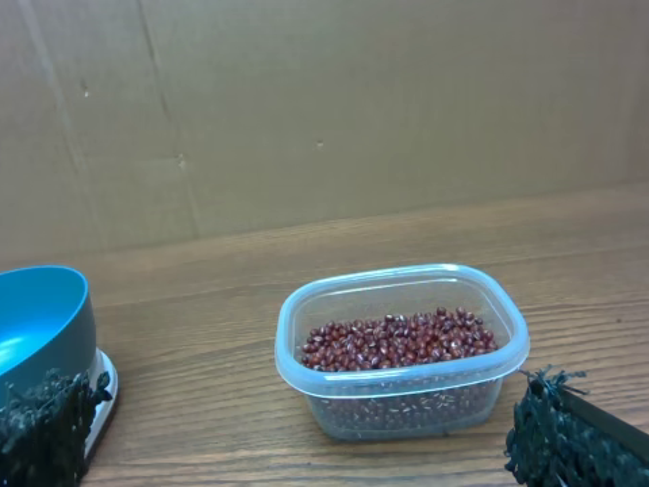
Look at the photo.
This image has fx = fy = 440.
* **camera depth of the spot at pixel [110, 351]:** 17 inches.
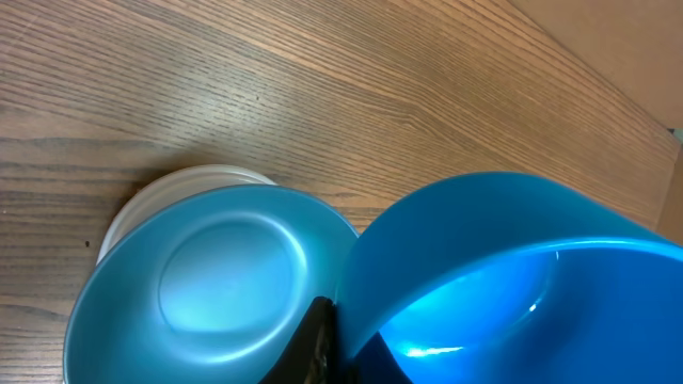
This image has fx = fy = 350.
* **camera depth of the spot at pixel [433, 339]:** 5 inches.
